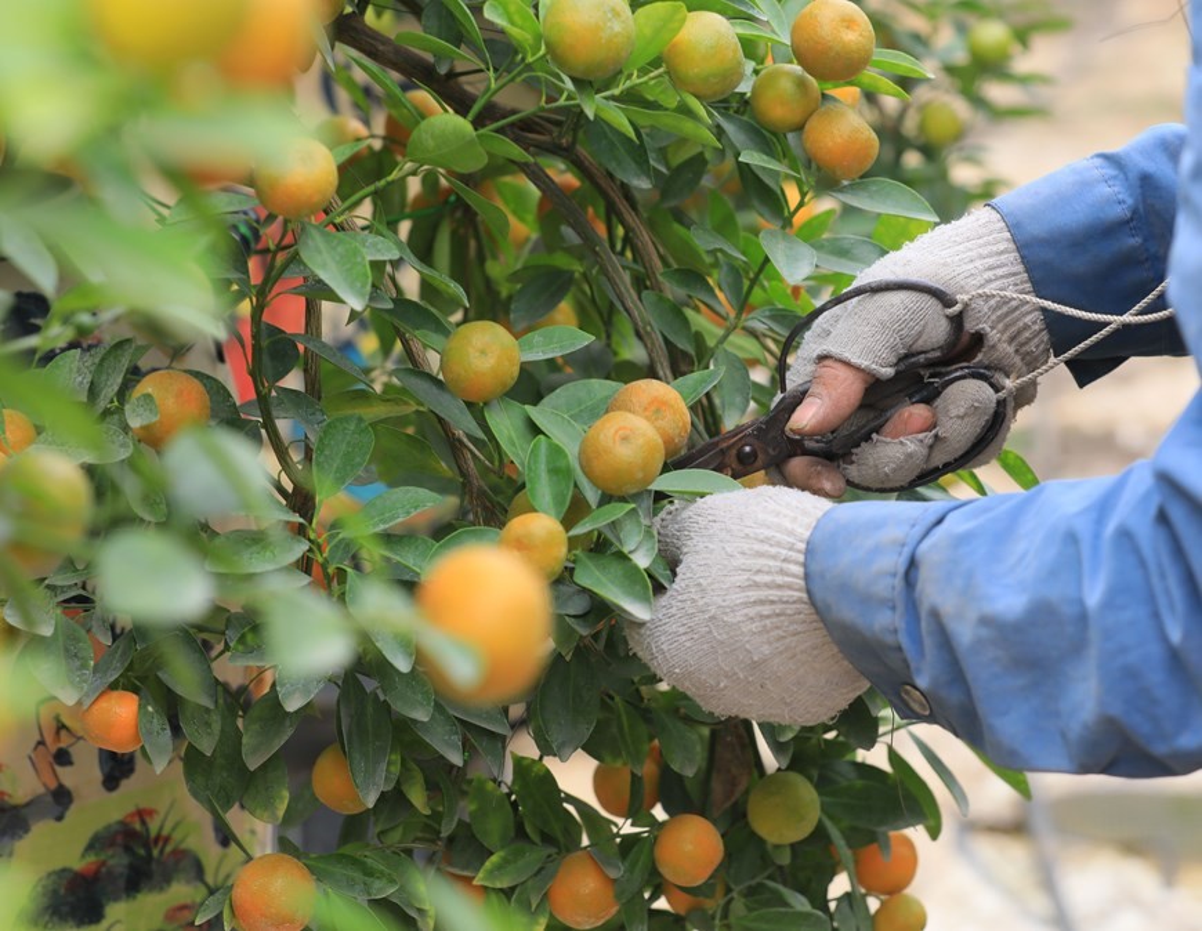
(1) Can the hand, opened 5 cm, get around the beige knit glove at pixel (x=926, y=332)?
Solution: no
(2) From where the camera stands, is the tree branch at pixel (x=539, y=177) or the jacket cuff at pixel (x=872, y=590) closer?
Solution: That would be the jacket cuff.
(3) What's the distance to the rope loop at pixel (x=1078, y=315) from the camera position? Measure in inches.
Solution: 45.1 in, roughly.
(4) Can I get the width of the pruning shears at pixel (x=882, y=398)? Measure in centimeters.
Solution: About 10.5 cm across.
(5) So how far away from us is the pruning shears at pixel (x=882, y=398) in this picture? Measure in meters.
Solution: Roughly 1.168 m.
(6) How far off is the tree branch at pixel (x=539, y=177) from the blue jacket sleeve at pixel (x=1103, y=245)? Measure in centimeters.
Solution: It's about 31.5 cm.
